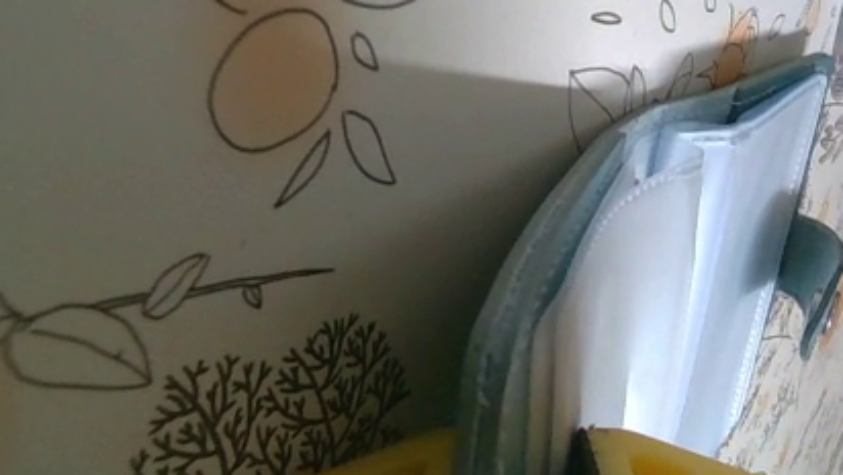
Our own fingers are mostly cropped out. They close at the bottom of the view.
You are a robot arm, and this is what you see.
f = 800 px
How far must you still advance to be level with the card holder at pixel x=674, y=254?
about 3.9 cm
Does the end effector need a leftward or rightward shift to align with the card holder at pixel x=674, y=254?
right
